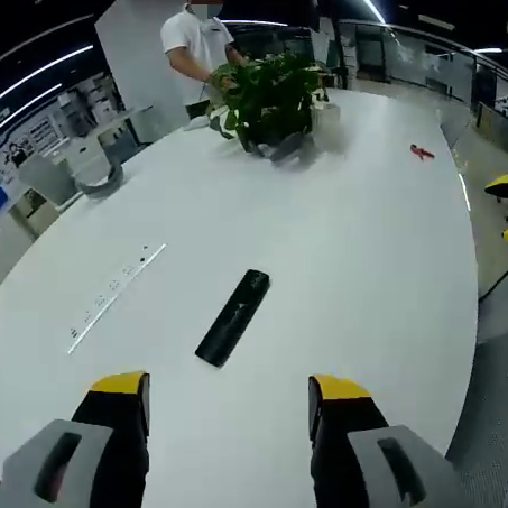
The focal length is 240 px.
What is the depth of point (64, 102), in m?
3.04
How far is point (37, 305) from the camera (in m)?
0.44
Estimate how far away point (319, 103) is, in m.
0.49
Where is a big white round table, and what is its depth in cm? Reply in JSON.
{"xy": [342, 250], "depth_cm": 35.1}
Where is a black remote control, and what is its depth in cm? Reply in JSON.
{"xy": [233, 316], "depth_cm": 31.2}
